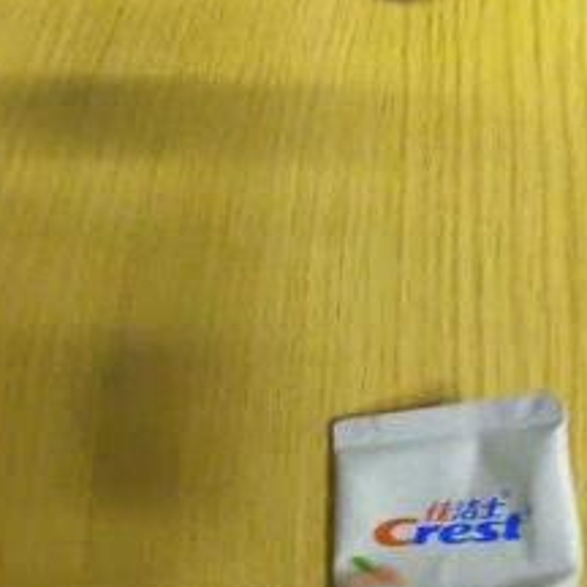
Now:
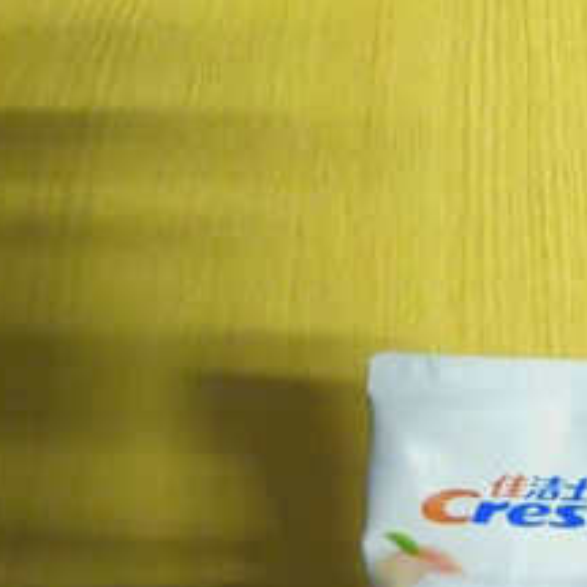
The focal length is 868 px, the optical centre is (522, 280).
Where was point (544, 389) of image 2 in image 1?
moved
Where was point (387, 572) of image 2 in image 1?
moved
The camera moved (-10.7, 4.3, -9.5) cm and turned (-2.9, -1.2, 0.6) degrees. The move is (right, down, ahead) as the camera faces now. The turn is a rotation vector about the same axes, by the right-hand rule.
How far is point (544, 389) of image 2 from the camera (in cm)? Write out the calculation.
In image 1: it moved, so can't triangulate
Depth by eye ≈ 12.1 cm
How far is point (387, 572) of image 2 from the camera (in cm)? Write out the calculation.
In image 1: it moved, so can't triangulate
Depth by eye ≈ 11.8 cm
